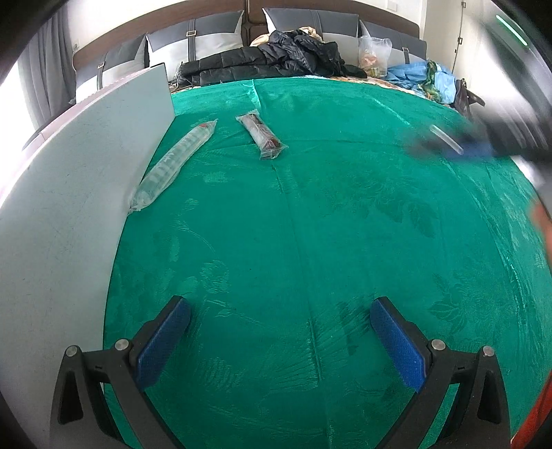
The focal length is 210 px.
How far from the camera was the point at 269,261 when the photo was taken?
128 mm

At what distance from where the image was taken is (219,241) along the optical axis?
136 mm

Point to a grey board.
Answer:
(69, 207)

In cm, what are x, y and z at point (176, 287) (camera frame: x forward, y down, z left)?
(11.7, 3.1, 6.3)

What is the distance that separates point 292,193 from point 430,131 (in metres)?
0.316

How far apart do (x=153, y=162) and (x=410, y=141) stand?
1.077 feet

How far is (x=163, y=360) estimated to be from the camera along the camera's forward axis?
0.071m

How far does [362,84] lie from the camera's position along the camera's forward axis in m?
0.419

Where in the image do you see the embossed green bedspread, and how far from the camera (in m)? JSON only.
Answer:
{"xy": [310, 225], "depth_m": 0.144}

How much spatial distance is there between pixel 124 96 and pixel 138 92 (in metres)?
0.035

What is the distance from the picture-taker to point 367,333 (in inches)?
3.97

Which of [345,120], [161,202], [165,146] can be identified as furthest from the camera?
[345,120]

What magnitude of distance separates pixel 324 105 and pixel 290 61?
2.180 ft

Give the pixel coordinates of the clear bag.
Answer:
(374,57)

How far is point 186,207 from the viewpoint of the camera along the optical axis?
155mm

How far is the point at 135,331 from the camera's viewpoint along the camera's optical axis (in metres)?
0.098

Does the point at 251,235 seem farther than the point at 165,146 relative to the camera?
No

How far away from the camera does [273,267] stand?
0.412 feet

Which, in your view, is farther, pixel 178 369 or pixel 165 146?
pixel 165 146

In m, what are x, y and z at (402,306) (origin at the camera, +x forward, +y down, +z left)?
(0.108, 0.042, -0.074)
